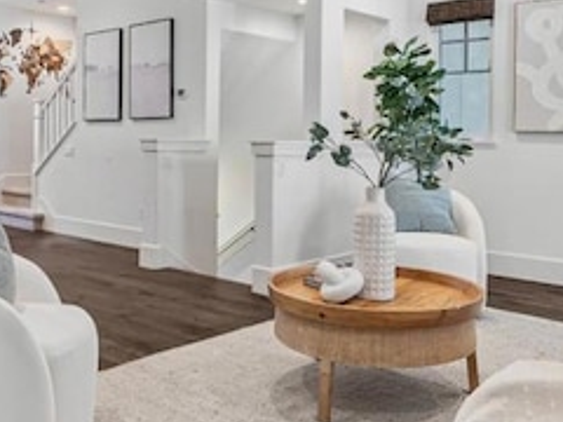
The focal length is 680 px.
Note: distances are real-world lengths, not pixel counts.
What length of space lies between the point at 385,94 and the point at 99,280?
3.04 metres

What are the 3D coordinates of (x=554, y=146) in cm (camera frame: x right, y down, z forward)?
(209, -53, 541)

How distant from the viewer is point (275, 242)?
4.96 metres

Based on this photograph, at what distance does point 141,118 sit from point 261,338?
3.42 m

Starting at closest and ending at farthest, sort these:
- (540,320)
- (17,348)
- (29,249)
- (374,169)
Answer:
1. (17,348)
2. (540,320)
3. (374,169)
4. (29,249)

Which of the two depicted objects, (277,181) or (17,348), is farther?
(277,181)

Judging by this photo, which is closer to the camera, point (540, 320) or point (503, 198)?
point (540, 320)

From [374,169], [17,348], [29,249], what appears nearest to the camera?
[17,348]

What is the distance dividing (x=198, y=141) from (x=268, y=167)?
40.7 inches

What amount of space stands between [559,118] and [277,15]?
3007 mm

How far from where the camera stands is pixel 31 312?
2.47 m

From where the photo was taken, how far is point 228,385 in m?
3.17

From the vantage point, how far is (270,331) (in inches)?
160

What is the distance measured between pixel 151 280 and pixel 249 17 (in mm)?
2814

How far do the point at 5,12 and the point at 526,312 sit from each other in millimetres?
7376

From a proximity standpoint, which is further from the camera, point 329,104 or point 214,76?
point 214,76

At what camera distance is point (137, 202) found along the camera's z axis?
267 inches

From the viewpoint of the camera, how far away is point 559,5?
5.23 m

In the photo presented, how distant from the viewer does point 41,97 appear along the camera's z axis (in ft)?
29.6

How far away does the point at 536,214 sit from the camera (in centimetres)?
555

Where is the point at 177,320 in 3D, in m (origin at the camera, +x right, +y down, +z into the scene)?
(-0.65, 0.65, 4.27)

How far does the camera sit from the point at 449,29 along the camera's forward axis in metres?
5.89

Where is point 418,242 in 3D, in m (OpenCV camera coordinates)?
(0.79, 0.16, 4.15)
